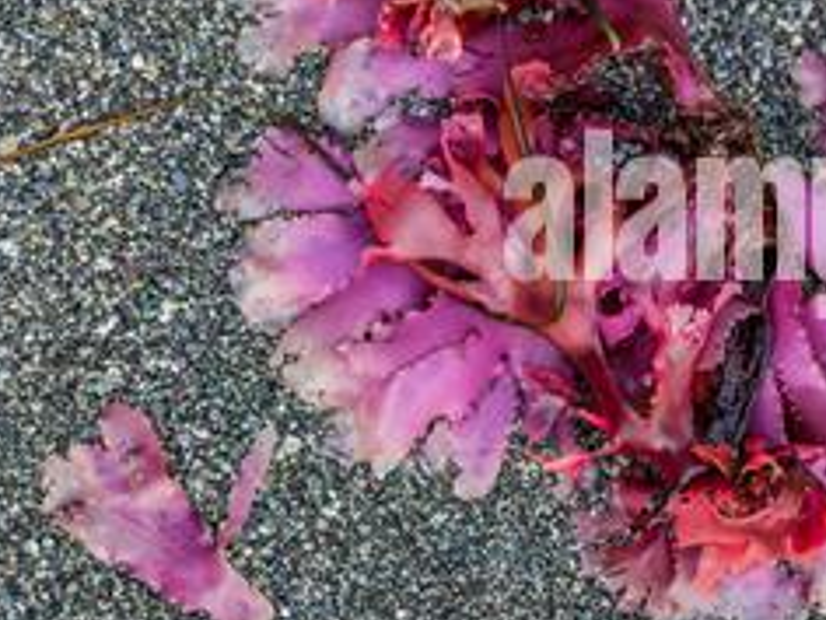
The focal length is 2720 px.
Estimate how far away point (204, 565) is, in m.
0.402
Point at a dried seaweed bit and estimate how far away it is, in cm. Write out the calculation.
Pixel: (159, 520)
Edge pixels: (71, 450), (271, 614)
Size in pixels = √((271 - 71)² + (614 - 450)²) = 259 px
Actual size ≈ 3.8 cm
Distance from the camera = focal length · actual size / size in pixels = 2720 · 3.8 / 259 = 39.9 cm
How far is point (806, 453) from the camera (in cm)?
39.6
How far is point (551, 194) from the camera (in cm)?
38.4
